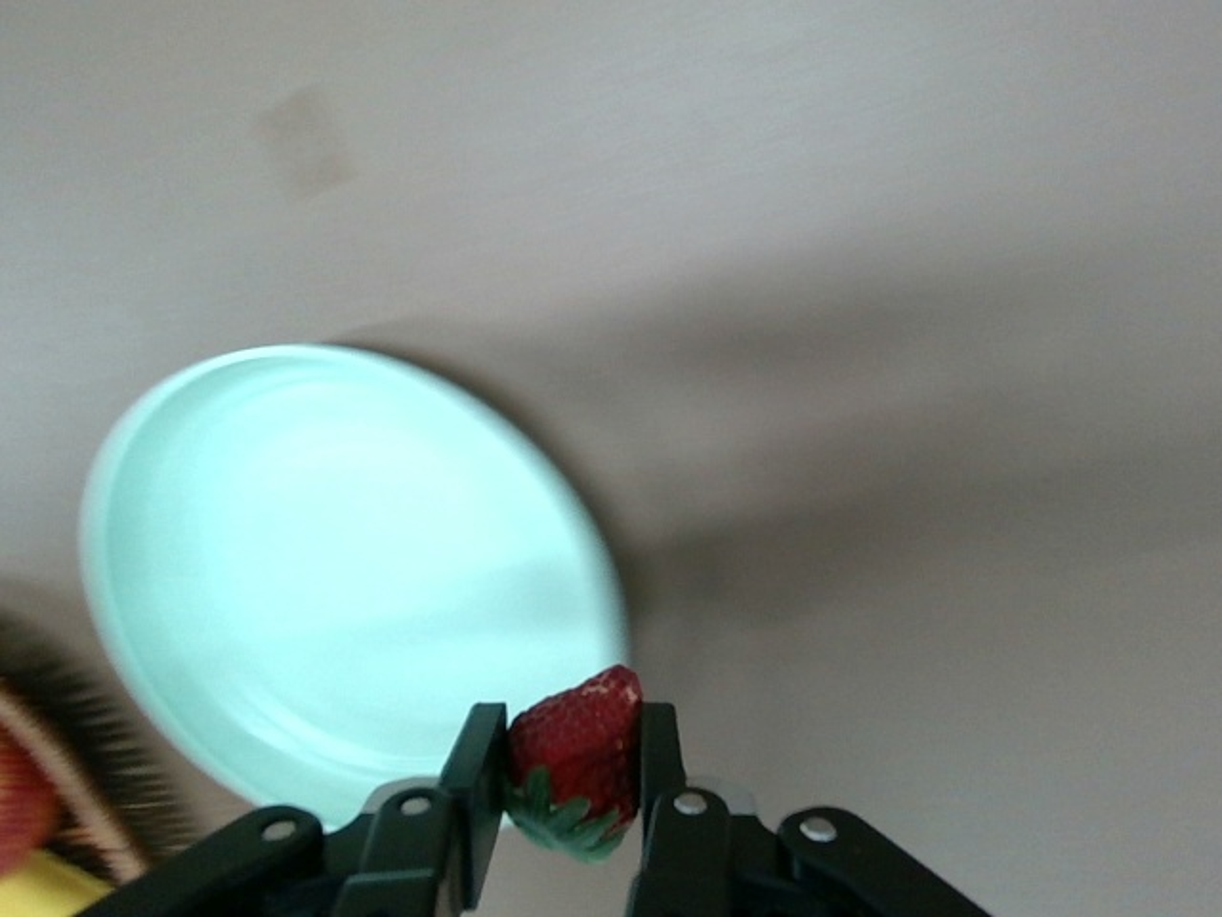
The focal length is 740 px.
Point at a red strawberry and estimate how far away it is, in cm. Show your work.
Location: (585, 749)
Opposite edges: (571, 854), (575, 686)
Size in the image = √((575 − 571)² + (854 − 686)²) = 168 px
Real size ≈ 3.2 cm
Depth = focal length × real size / size in the image = 740 × 3.2 / 168 = 14.1 cm
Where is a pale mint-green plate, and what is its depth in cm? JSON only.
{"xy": [344, 554], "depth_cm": 27.7}
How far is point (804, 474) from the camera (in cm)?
24.3
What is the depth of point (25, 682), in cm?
33.2
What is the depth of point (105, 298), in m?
0.265
